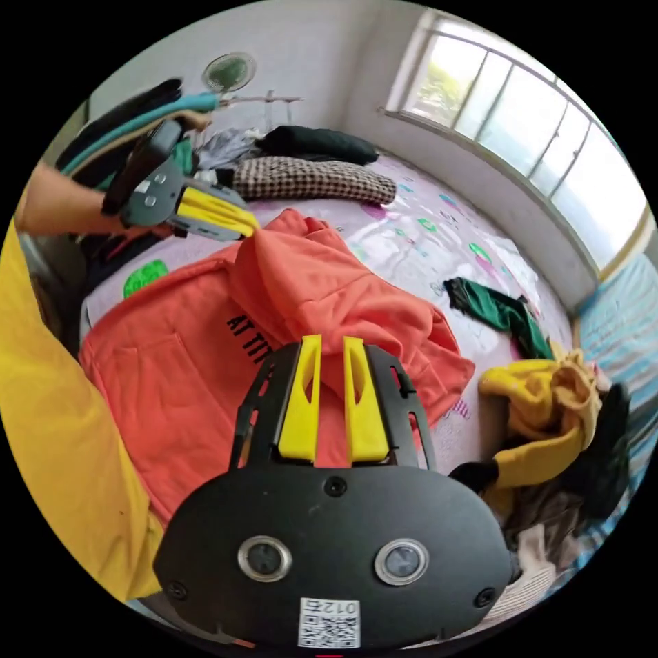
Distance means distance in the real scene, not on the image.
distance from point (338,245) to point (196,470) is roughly 0.470 meters
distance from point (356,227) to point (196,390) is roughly 0.584 meters
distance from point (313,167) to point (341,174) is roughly 0.097 meters
